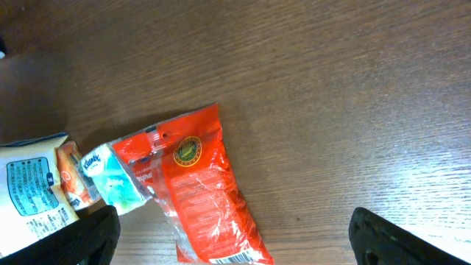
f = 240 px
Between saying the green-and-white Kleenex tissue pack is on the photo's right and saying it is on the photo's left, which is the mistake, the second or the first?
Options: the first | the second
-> the first
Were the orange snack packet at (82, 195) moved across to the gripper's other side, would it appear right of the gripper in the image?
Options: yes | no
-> yes
